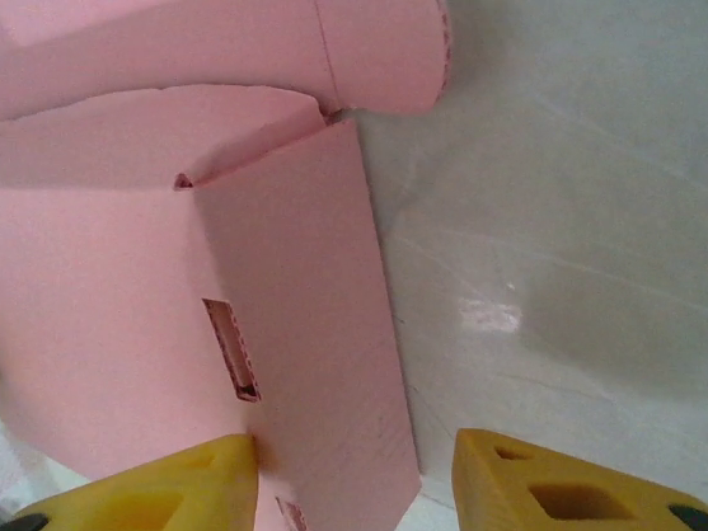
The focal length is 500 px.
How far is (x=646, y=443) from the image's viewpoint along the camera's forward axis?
0.098m

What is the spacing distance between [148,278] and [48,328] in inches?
2.21

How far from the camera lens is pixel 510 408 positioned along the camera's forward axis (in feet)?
0.367

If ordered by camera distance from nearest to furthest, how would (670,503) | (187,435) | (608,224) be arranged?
(670,503) → (608,224) → (187,435)

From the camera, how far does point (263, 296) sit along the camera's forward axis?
0.263 ft

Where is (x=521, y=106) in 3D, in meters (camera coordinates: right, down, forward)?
(0.028, -0.026, 0.082)

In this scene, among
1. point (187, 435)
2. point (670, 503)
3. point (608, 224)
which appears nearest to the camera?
point (670, 503)

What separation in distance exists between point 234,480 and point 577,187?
0.073m

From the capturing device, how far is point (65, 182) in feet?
0.285

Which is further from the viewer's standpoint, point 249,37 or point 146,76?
point 146,76

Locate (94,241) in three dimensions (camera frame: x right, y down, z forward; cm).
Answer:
(-4.6, -0.4, 8.7)

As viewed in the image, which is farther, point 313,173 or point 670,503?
point 313,173

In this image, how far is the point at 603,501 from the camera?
0.222 feet

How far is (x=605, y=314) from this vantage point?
9.1 cm

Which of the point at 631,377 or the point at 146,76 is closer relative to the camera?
the point at 631,377

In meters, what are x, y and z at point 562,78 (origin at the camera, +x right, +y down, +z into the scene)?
(0.032, -0.029, 0.077)

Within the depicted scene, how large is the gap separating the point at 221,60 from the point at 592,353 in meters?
0.096

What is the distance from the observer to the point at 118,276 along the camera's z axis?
0.088 metres

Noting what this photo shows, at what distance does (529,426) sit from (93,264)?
0.097m

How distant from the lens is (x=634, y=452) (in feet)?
0.330

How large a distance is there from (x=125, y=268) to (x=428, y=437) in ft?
0.283

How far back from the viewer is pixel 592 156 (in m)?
0.080

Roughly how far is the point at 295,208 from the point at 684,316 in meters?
0.068
